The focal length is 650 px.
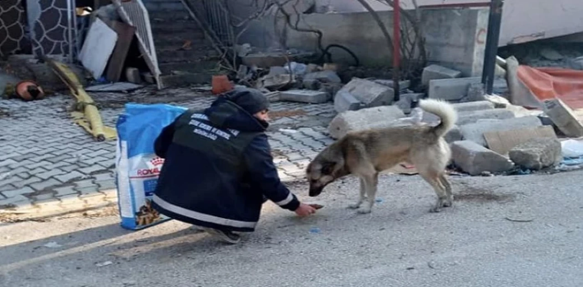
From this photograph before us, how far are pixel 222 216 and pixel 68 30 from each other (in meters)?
10.4

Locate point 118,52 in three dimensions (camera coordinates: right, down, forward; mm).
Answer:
(-3372, -1768, 12664)

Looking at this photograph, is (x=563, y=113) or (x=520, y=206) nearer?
(x=520, y=206)

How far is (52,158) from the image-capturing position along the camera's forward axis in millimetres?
7273

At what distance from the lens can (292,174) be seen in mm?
6480

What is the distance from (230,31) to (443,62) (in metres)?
5.86

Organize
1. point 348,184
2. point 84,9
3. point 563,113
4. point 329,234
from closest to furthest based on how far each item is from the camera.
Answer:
point 329,234, point 348,184, point 563,113, point 84,9

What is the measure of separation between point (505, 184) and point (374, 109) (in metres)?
2.39

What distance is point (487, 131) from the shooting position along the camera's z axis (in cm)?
698

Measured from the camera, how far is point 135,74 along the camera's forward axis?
12.7 m

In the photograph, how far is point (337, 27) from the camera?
12.2 m

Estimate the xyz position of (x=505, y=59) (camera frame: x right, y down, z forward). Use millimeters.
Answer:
(3603, -1412, 10938)

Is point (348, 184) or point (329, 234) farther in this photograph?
point (348, 184)

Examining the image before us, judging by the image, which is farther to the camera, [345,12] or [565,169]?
[345,12]

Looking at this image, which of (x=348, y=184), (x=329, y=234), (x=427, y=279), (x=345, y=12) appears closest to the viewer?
(x=427, y=279)

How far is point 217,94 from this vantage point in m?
11.4

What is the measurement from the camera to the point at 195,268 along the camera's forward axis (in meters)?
4.27

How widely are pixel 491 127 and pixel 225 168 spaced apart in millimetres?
3707

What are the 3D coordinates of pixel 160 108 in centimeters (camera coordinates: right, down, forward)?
(-101, -27, 500)

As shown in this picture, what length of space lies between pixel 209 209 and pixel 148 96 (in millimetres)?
7478

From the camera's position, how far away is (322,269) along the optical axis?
4160mm

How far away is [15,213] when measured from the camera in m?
5.52

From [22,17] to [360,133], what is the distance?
11335mm
